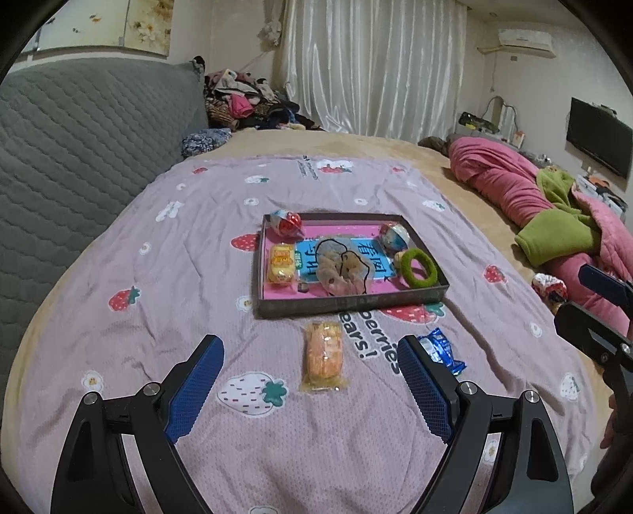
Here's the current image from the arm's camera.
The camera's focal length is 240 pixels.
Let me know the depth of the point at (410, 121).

Estimated at 2.34 m.

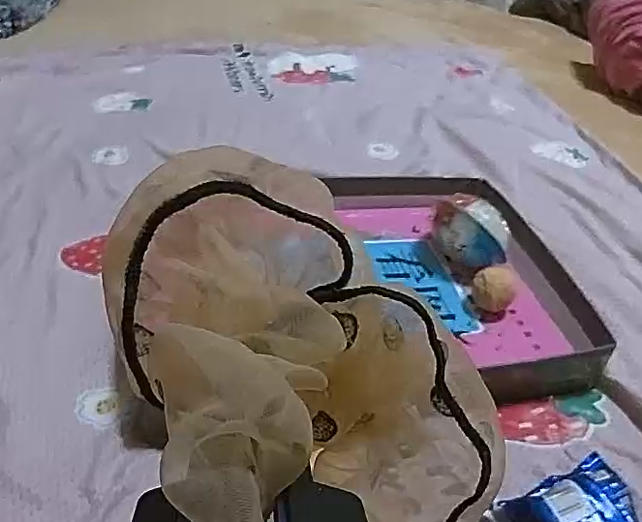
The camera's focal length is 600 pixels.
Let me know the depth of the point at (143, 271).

Estimated at 0.09 m.

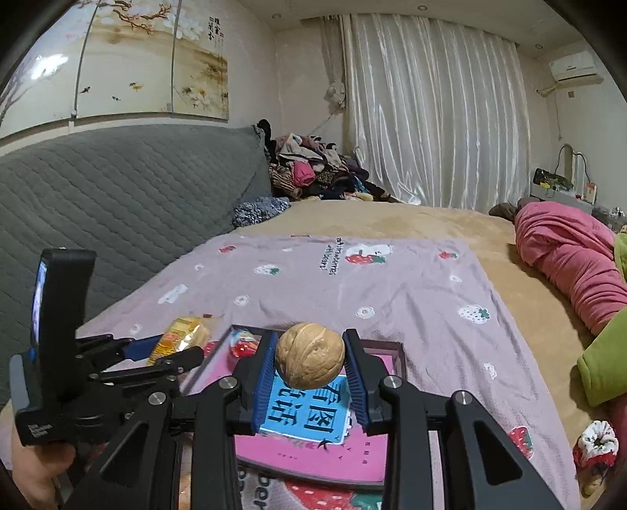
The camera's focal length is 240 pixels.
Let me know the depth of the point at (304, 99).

Estimated at 2.14 m.

